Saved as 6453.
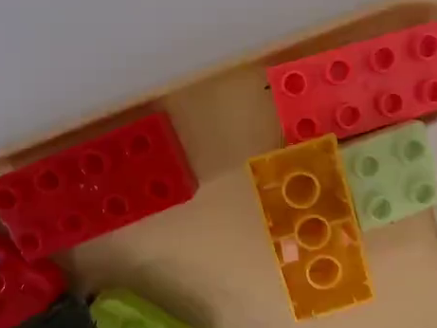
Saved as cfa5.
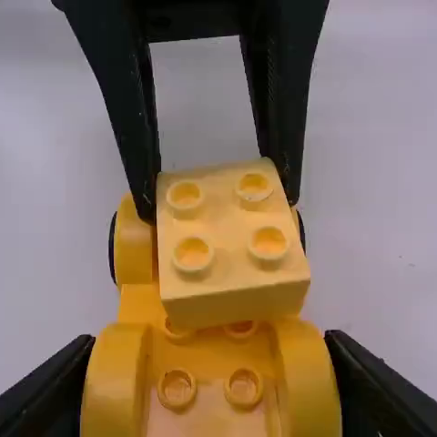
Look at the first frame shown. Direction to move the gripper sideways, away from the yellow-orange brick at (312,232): left.
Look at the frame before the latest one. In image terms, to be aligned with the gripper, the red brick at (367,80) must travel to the left.
